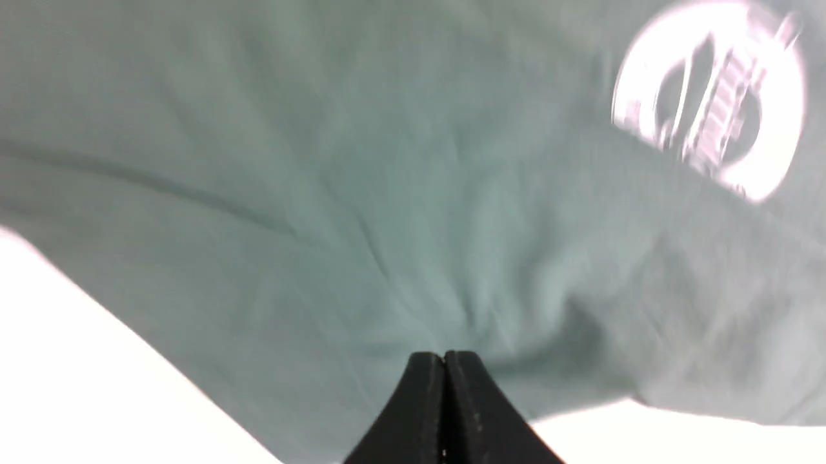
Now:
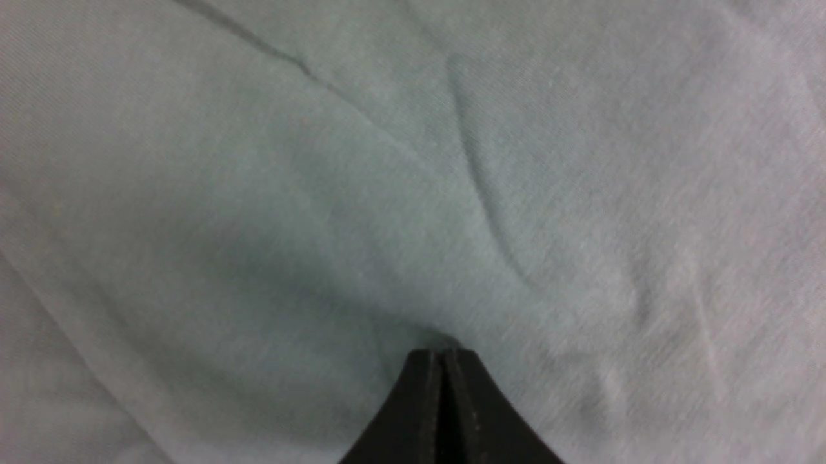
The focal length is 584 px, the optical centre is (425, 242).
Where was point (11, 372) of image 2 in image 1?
[175, 136]
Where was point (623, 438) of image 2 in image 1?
[490, 190]
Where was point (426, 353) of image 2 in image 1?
on the gripper
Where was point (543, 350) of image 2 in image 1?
[453, 142]
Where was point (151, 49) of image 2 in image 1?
out of view
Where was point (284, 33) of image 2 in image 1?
out of view
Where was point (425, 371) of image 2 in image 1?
on the gripper
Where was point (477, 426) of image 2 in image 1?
on the gripper
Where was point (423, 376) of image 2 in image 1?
on the gripper
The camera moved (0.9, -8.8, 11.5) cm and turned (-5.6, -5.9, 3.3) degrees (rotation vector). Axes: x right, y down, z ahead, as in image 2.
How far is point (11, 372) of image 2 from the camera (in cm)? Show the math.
Match in image 1: (175, 136)
Lens distortion: small
Without the rotation = (175, 136) rotated by (5.6, 5.9, -3.3) degrees = (232, 94)
Disparity in y = 94 - 372 = -278 px
Pixels from centre = 94 - 242 = -148 px
Depth = (focal length * move down - pixels from centre * move ahead) / disparity = (584 * (-8.8) - (-148) * 11.5) / (-278) = (-5139.2 - (-1702)) / (-278) = -3437.2 / (-278) = 12.4 cm
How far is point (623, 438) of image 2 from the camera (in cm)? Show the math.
Match in image 1: (490, 190)
Lens distortion: small
Without the rotation = (490, 190) rotated by (5.6, 5.9, -3.3) degrees = (548, 125)
Disparity in y = 125 - 438 = -313 px
Pixels from centre = 125 - 242 = -117 px
Depth = (focal length * move down - pixels from centre * move ahead) / disparity = (584 * (-8.8) - (-117) * 11.5) / (-313) = (-5139.2 - (-1345.5)) / (-313) = -3793.7 / (-313) = 12.1 cm
